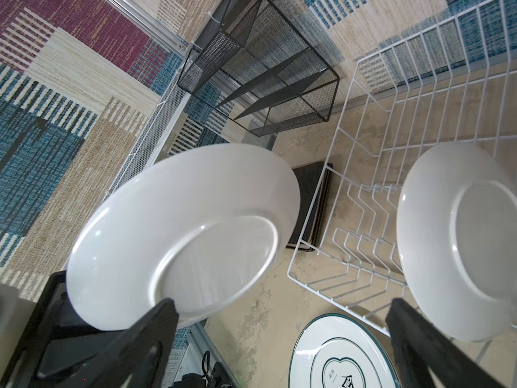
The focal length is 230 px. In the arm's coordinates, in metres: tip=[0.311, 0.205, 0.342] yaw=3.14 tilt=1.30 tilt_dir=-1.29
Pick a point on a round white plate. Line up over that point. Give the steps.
Round white plate: pixel (180, 230)
Where the gripper would land: (475, 362)
Offset right in the image ≈ -0.065 m
Offset up in the image ≈ 0.053 m
Image right, in the arm's axes = (cos(yaw), sin(yaw)) = (cos(3.14), sin(3.14)) = (-1.000, 0.002)
Image up, in the arm's axes = (-sin(yaw), cos(yaw)) = (-0.002, -1.000)
Move = offset right × image right + offset up × image up = -0.065 × (-1.000, 0.002) + 0.053 × (-0.002, -1.000) = (0.065, -0.053) m
New position = tip + move = (0.311, 0.205) + (0.065, -0.053) = (0.376, 0.152) m
Distance to move = √(0.065² + (-0.053)²) = 0.084 m
Lined up before moving (within 0.02 m)? 0.084 ≥ 0.02, so no
